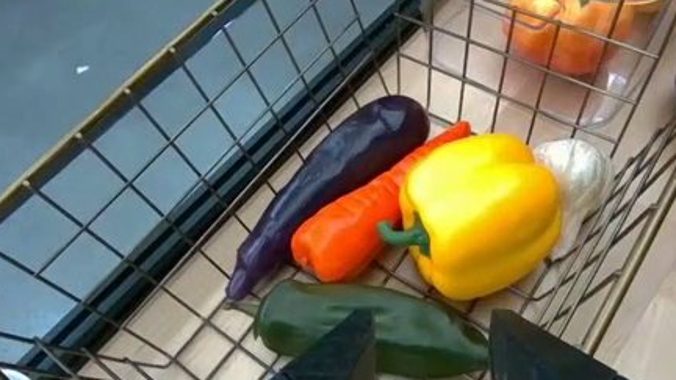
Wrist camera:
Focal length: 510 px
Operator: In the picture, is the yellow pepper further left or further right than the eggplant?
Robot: right
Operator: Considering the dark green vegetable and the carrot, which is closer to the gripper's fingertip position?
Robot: the dark green vegetable
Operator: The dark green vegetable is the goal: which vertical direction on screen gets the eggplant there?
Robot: down
